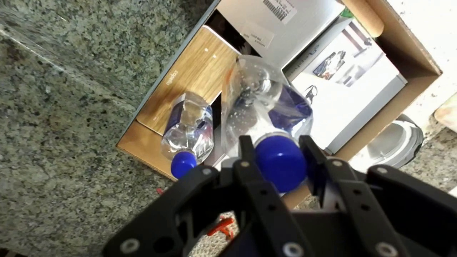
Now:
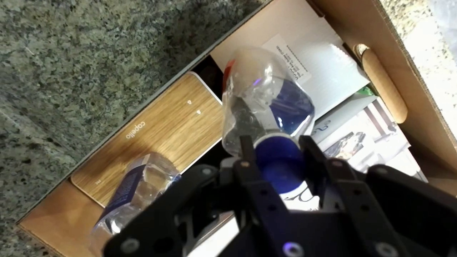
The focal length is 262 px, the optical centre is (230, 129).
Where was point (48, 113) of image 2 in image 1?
[105, 76]
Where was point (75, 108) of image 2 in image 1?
[123, 68]
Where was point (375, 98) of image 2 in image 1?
[351, 20]
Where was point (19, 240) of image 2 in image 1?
[112, 166]
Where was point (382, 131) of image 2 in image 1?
[360, 47]
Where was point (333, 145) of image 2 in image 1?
[320, 65]
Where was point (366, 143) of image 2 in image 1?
[347, 59]
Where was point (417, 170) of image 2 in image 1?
[397, 73]
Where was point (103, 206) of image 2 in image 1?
[161, 134]
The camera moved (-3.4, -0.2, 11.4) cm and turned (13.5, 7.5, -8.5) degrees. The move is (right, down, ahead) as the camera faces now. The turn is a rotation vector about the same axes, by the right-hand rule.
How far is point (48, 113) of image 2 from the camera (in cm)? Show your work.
Same point in image 1: (105, 76)
Lens distortion: small
Corrected for the turn = (105, 76) rotated by (-13.5, -7.5, 8.5) degrees = (70, 116)
Disparity in x = 70 − 48 = 22 px
Pixels from centre = 70 − 230 = -160 px
Depth = (focal length × move right − pixels from centre × move ahead) / disparity = (262 × (-3.4) − (-160) × 11.4) / 22 = (-890.8 − (-1824)) / 22 = 933.2 / 22 = 42.4 cm
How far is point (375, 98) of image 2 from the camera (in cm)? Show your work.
Same point in image 1: (351, 20)
Lens distortion: small
Corrected for the turn = (351, 20) rotated by (-13.5, -7.5, 8.5) degrees = (315, 105)
Disparity in x = 315 − 375 = -60 px
Pixels from centre = 315 − 230 = 85 px
Depth = (focal length × move right − pixels from centre × move ahead) / disparity = (262 × (-3.4) − 85 × 11.4) / (-60) = (-890.8 − 969) / (-60) = -1859.8 / (-60) = 31.0 cm
